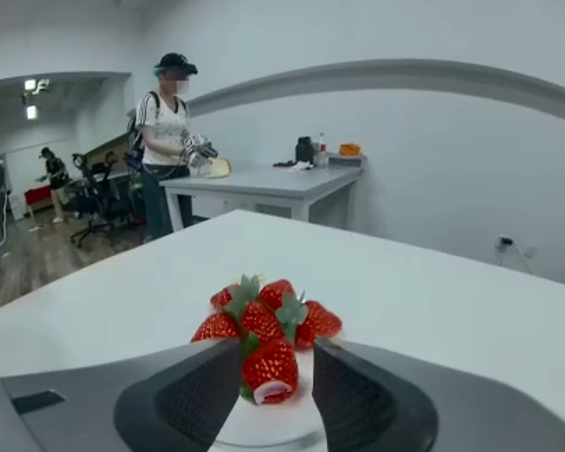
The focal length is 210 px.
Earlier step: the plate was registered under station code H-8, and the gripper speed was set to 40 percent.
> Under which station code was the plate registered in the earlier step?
The plate was registered under station code H-8.
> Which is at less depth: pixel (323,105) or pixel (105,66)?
pixel (323,105)
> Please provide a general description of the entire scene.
A cluster of red strawberries with green leaves rests on a white plate on a white table, directly in front of a gripper with dark fingers. Behind it, a person in a white top stands at another table that holds several items. Farther back on the left, another person and some office chairs are visible in a room with pale walls.
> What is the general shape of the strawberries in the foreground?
The strawberries are roughly conical, with rounded sides that taper toward a tip.
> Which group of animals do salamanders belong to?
Salamanders belong to the amphibians.
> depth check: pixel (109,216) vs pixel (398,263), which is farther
pixel (109,216)
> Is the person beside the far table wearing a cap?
Yes, a dark cap.
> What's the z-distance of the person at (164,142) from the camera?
1.18 metres
